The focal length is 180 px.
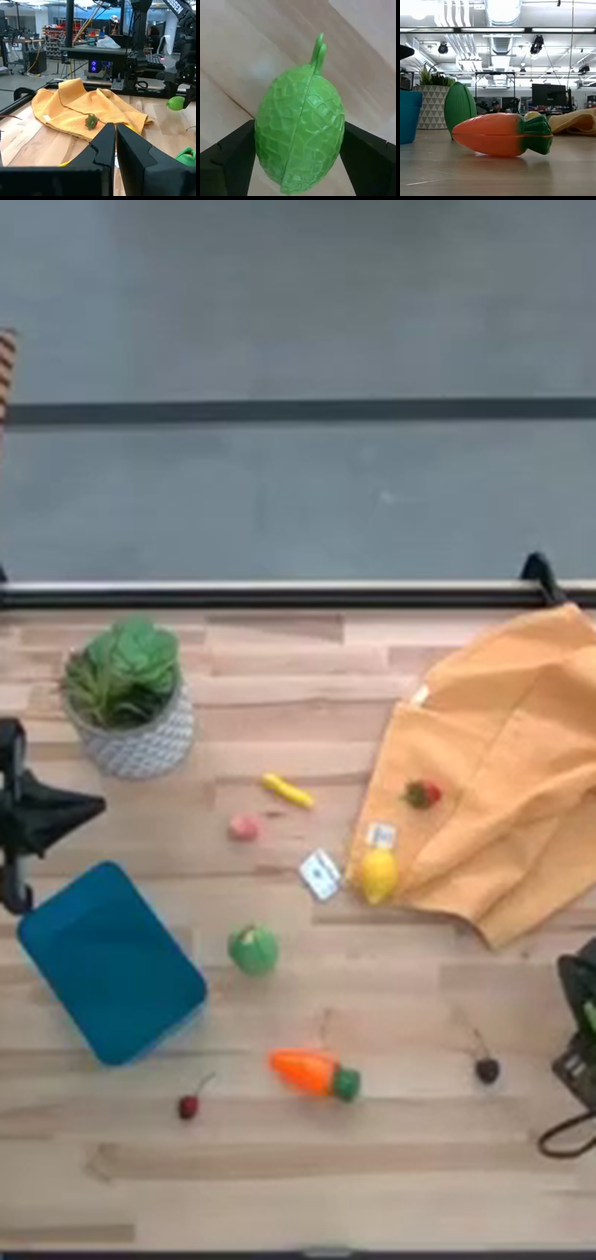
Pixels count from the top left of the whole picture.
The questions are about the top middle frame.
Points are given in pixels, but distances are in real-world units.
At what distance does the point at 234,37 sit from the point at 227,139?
7.4cm

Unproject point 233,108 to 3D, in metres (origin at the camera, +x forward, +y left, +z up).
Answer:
(0.129, 0.048, -0.007)

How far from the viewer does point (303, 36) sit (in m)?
0.120

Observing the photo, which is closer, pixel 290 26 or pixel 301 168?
pixel 301 168

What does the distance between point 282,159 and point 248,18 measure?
0.299ft

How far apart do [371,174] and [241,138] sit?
5.6 centimetres

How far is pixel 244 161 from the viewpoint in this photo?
0.076 meters

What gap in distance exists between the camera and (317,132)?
0.081 m

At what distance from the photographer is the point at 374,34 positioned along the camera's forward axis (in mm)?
123

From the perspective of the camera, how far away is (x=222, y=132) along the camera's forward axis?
0.132 metres

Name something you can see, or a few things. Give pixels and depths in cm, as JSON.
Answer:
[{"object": "stem", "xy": [317, 51], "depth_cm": 9.3}, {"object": "green netted fruit", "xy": [299, 130], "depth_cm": 8.0}]

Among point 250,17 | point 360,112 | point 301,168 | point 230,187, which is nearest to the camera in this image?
point 230,187

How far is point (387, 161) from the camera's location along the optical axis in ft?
0.215

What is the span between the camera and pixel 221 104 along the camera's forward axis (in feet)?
0.417

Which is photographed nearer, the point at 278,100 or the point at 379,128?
the point at 278,100

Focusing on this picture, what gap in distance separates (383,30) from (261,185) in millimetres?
149

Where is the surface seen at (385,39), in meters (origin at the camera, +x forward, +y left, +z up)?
(0.124, -0.059, 0.040)

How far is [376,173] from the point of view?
0.235 ft
